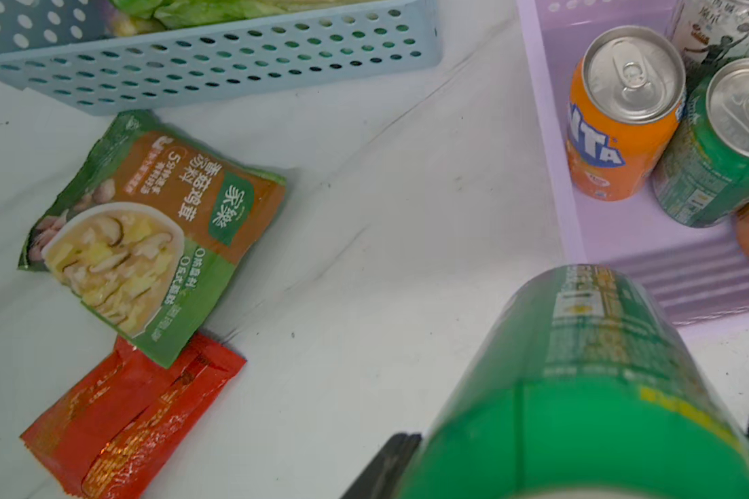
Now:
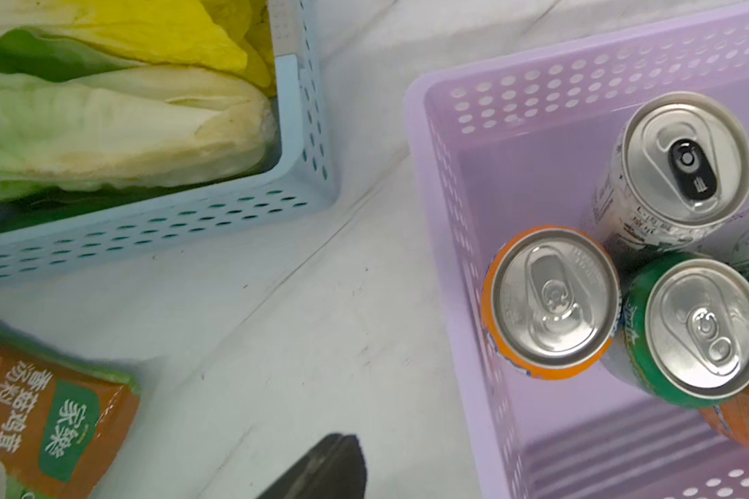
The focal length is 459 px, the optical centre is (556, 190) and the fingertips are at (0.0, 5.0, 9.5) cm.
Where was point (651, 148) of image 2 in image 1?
out of view
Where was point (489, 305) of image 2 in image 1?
[580, 82]
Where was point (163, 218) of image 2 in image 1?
[318, 39]
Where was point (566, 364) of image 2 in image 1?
[641, 122]
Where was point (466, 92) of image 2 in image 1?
out of view
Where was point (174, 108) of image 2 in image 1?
out of view
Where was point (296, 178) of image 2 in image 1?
[422, 12]
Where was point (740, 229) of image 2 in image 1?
out of view
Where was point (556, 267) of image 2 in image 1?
[635, 54]
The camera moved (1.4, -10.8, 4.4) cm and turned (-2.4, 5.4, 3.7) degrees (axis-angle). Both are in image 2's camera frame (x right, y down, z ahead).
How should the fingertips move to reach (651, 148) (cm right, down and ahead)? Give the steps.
In image 1: out of view, so can't triangulate
Depth ≈ 18.4 cm
Right of the camera = (x − centre x) × depth / focal length = (651 − 556) × 18.4 / 459 = 3.8 cm
Down from the camera = (y − centre y) × depth / focal length = (148 − 190) × 18.4 / 459 = -1.7 cm
From the fingertips = (right, down, depth) − fingertips = (3.8, -1.7, 18.4) − (0.0, 5.0, 9.5) = (3.8, -6.7, 8.9) cm
Would the fingertips close on that exact spot? no
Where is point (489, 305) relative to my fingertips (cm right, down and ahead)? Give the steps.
In image 1: (580, 82)
Lens distortion: small
With the camera's turn undone = (580, 82) rotated by (2.4, -5.4, -3.7) degrees = (529, 62)
Disparity in y = 62 − 305 = -243 px
Pixels from centre = 62 − 190 = -128 px
Depth = (focal length × move down − pixels from centre × move ahead) / disparity = (459 × (-10.8) − (-128) × 4.4) / (-243) = (-4957.2 − (-563.2)) / (-243) = -4394 / (-243) = 18.1 cm
Right of the camera ≈ -2.6 cm
Down from the camera ≈ 4.3 cm
From the fingertips = (right, down, depth) − fingertips = (-2.6, 4.3, 18.1) − (0.0, 5.0, 9.5) = (-2.6, -0.7, 8.6) cm
Would the fingertips close on that exact spot? no
